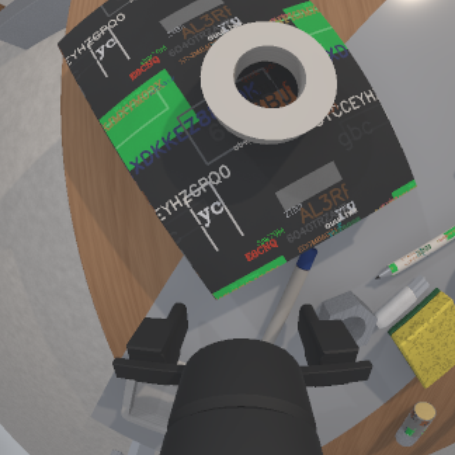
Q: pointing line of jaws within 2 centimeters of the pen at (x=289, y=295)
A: Nope
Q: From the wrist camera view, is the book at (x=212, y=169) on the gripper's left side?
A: Yep
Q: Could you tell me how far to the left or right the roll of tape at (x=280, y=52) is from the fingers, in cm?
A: Should be 1.7 centimeters to the right.
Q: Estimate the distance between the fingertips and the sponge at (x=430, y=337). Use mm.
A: The gap is 156 millimeters.
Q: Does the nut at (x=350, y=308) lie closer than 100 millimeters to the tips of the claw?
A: Yep
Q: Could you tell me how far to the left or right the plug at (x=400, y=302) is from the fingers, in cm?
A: 12.0 centimeters to the right, more or less.
